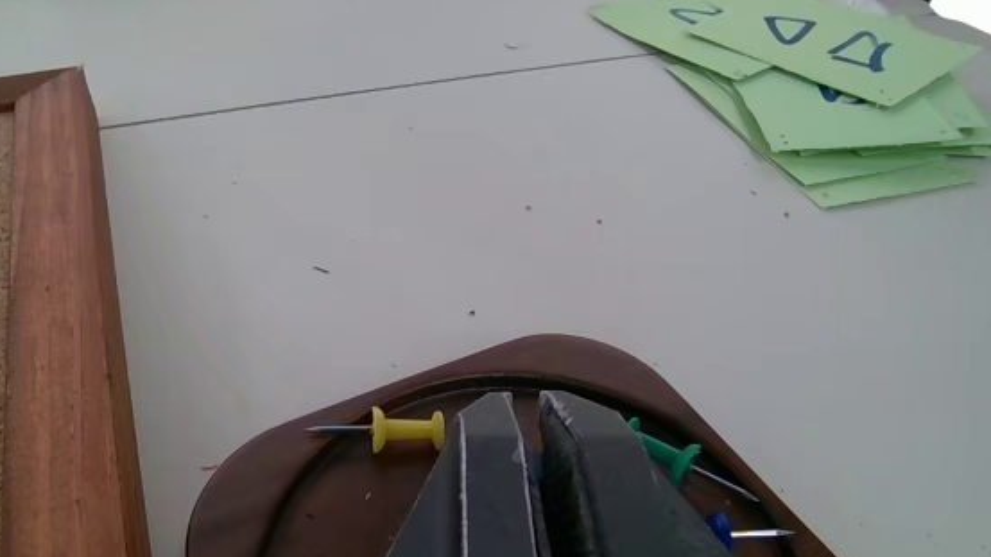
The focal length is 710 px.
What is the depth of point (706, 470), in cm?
13.3
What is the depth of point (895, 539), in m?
0.133
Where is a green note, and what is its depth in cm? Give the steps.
Location: (877, 58)
Edge pixels: (726, 7), (937, 78)
Apparent size = √((937 - 726)² + (78 - 7)²) = 223 px
Physical size ≈ 8.2 cm
Depth = focal length · physical size / apparent size = 710 · 8.2 / 223 = 26.1 cm
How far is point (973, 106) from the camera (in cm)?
23.8
